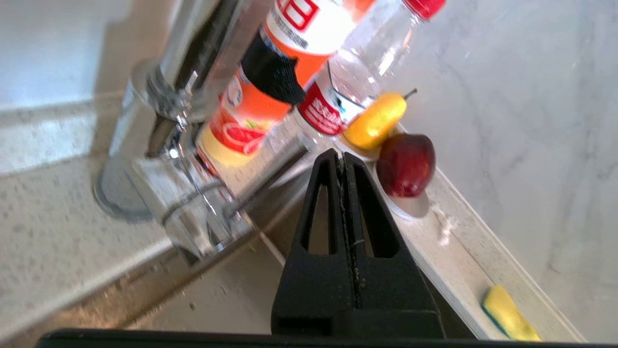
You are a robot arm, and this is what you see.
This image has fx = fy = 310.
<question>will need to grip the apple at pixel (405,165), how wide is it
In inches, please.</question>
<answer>2.9 inches.</answer>
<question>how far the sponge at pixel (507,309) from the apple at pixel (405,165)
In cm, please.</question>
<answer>23.2 centimetres.</answer>
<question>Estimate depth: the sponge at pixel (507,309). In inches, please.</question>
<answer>15.7 inches.</answer>
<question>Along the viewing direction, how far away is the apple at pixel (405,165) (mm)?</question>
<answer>390 millimetres.</answer>
